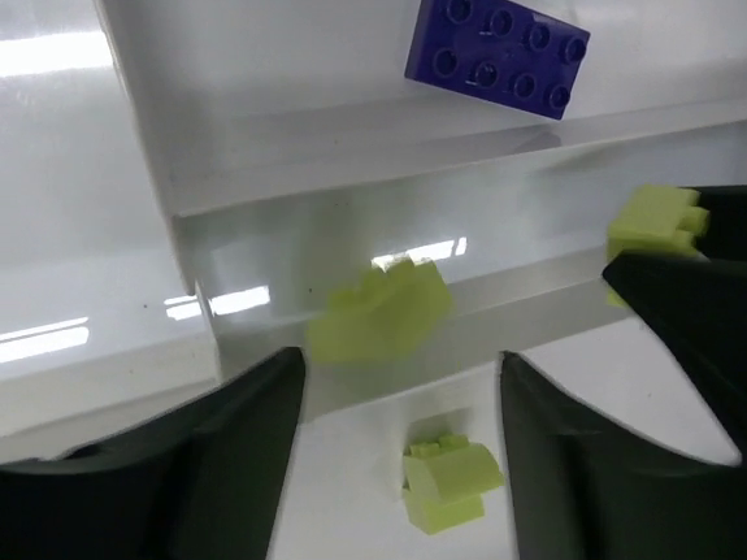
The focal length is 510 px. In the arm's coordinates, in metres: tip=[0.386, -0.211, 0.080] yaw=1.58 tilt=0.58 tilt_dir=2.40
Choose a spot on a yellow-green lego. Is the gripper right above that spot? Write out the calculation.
Yellow-green lego: at (448, 473)
Spot straight below the gripper: (340, 284)
Gap right in the image ≈ 0.038 m
Gap up in the image ≈ -0.090 m
Image right, in the arm's axes = (cos(yaw), sin(yaw)) = (cos(1.58), sin(1.58)) = (-0.009, 1.000)
Image up, in the arm's axes = (-sin(yaw), cos(yaw)) = (-1.000, -0.009)
Move = gap right * image right + gap up * image up = 0.038 * (-0.009, 1.000) + (-0.090) * (-1.000, -0.009) = (0.090, 0.039) m
New position = tip + move = (0.386, -0.211) + (0.090, 0.039) = (0.476, -0.172) m
Distance to move = sqrt(0.090^2 + 0.039^2) = 0.098 m
Lined up (within 0.02 m)? 0.098 >= 0.02, so no
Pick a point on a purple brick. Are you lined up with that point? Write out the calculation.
Purple brick: at (481, 46)
Spot straight below the gripper: (340, 284)
Gap right in the image ≈ 0.051 m
Gap up in the image ≈ 0.083 m
Image right, in the arm's axes = (cos(yaw), sin(yaw)) = (cos(1.58), sin(1.58)) = (-0.009, 1.000)
Image up, in the arm's axes = (-sin(yaw), cos(yaw)) = (-1.000, -0.009)
Move = gap right * image right + gap up * image up = 0.051 * (-0.009, 1.000) + 0.083 * (-1.000, -0.009) = (-0.083, 0.050) m
New position = tip + move = (0.386, -0.211) + (-0.083, 0.050) = (0.303, -0.161) m
Distance to move = sqrt((-0.083)^2 + 0.050^2) = 0.097 m
Lined up (within 0.02 m)? 0.097 >= 0.02, so no
